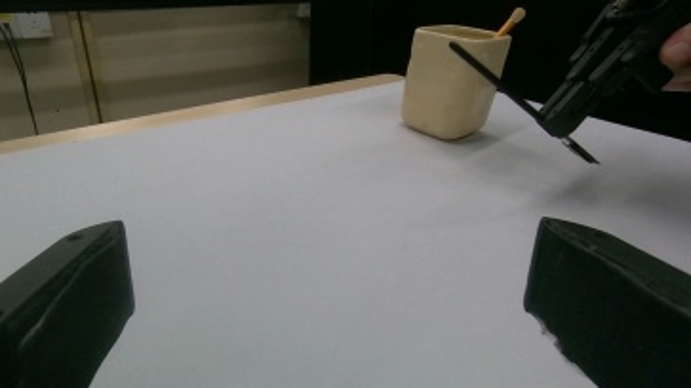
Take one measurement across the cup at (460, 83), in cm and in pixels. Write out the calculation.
Physical size: about 9.8 cm
Opposite edges: (408, 73), (496, 91)
Apparent size = sqrt((496 - 408)^2 + (91 - 73)^2) = 90 px
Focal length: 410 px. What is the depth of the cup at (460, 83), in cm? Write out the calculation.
Distance = focal length * physical size / apparent size = 410 * 9.8 / 90 = 44.6 cm
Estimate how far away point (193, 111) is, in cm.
58.3
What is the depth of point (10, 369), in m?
0.056
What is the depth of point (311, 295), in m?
0.252
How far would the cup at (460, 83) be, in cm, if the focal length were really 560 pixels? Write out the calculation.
Distance = focal length * physical size / apparent size = 560 * 9.8 / 90 = 61.0 cm
